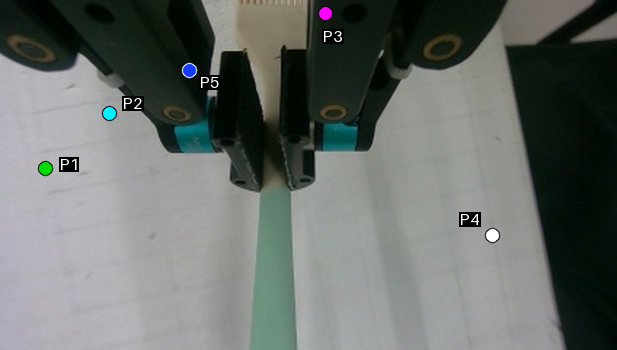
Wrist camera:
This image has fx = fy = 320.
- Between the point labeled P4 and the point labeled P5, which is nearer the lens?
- the point labeled P5
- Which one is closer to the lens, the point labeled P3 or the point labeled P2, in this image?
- the point labeled P3
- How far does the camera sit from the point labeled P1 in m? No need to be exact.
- 0.15m
